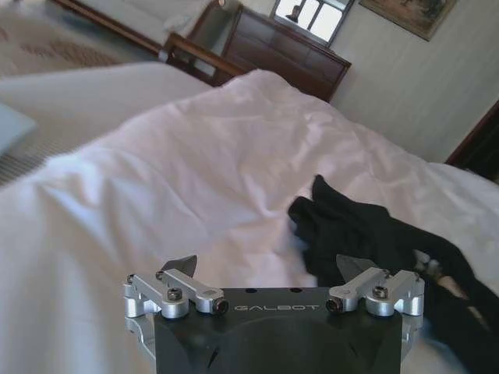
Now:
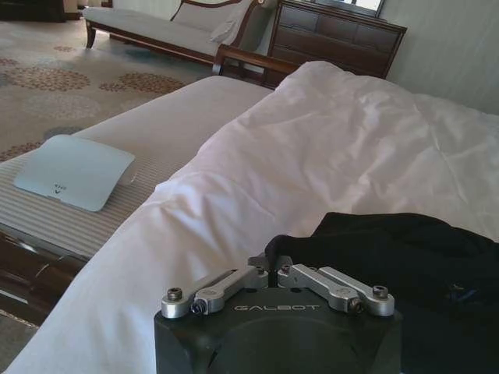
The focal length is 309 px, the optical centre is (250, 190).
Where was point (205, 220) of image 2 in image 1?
[102, 211]
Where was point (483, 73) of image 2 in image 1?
[406, 119]
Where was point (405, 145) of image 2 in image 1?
[343, 166]
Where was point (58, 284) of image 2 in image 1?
out of view
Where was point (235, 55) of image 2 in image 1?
[186, 47]
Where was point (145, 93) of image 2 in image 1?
[76, 65]
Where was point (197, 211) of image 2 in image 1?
[94, 197]
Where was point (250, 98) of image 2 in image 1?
[195, 94]
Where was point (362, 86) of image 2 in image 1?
[307, 104]
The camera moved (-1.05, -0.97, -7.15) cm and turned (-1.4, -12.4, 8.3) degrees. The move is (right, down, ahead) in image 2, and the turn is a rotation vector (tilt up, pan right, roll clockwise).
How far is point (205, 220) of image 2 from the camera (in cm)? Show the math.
Same point in image 1: (102, 211)
Lens distortion: small
With the camera's turn undone = (102, 211) rotated by (1.4, 12.4, -8.3) degrees = (181, 217)
Shift in x = 181 - 205 = -24 px
Pixels from centre = 181 - 250 = -69 px
Depth = (focal length * move right - pixels from centre * move ahead) / shift = (309 * (-1.05) - (-69) * (-7.15)) / (-24) = (-324.45 - 493.35) / (-24) = -817.8 / (-24) = 34.1 cm
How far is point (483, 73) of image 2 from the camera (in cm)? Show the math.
Same point in image 1: (406, 119)
Lens distortion: small
With the camera's turn undone = (406, 119) rotated by (1.4, 12.4, -8.3) degrees = (488, 69)
Shift in x = 488 - 483 = 5 px, too small to triangulate
Depth ≈ 291.6 cm
